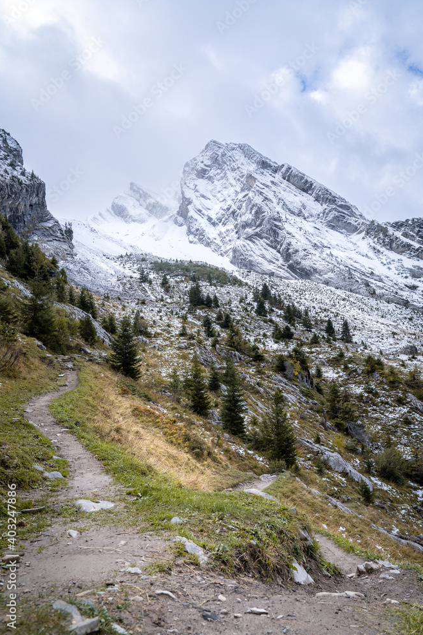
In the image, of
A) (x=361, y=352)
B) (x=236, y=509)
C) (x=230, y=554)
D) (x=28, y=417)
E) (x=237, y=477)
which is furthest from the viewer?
(x=361, y=352)

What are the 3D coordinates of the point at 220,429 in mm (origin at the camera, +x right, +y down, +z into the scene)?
(692, 8807, 21074)

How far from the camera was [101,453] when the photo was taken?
30.4ft

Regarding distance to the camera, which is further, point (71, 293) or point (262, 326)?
point (262, 326)

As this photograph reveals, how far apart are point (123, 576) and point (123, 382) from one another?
758 inches

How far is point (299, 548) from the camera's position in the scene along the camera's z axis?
5.91 meters

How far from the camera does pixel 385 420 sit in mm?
35854

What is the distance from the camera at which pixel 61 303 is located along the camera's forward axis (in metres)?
37.4

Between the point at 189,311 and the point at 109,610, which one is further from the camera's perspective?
the point at 189,311

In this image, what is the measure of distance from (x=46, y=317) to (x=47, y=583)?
2371cm

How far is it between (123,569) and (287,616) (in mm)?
2411

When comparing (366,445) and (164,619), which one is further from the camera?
(366,445)

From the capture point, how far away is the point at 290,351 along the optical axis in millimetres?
56450

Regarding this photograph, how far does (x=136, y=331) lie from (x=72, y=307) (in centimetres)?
1136

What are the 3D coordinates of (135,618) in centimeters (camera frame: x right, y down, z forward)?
(-83, 329, 294)

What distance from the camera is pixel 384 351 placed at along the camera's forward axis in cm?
7649

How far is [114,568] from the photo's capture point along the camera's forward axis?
387 centimetres

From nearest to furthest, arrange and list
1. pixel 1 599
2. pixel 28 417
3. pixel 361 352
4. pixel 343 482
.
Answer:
pixel 1 599
pixel 28 417
pixel 343 482
pixel 361 352

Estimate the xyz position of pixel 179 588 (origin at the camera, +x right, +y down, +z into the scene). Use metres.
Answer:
(-0.44, 3.79, 3.75)

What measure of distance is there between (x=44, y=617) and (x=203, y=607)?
6.69 ft

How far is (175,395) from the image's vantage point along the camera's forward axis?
24610 millimetres

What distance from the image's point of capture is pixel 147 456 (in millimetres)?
10270

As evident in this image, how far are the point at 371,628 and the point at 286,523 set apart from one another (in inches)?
95.4
